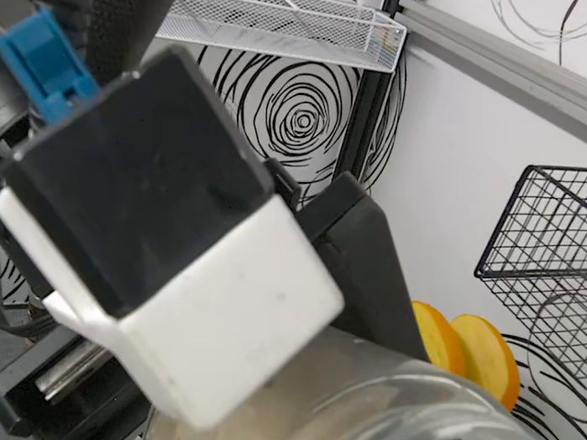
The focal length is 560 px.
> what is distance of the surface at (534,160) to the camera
Maybe 0.608 m.
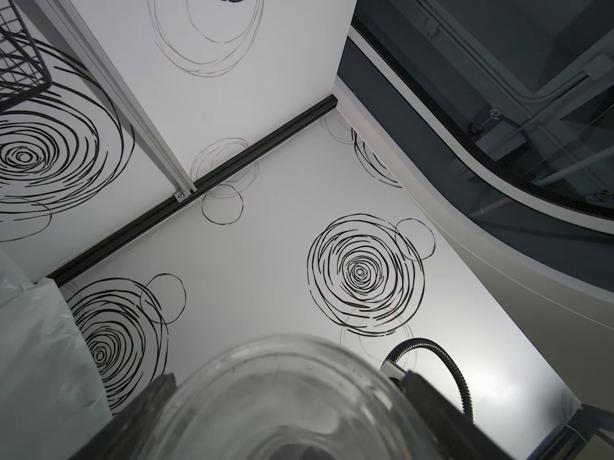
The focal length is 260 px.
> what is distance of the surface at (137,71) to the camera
Maybe 0.381 m.
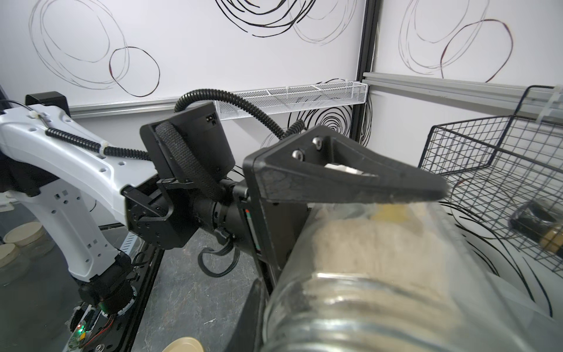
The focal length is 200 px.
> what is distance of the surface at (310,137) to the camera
Maybe 0.117 m.
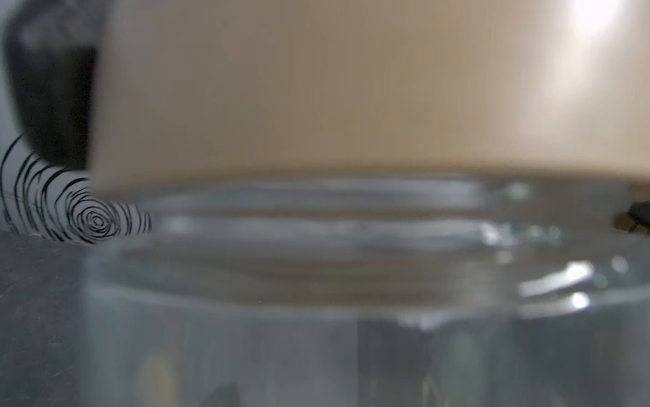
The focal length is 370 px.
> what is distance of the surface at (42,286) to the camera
Maybe 0.624 m.
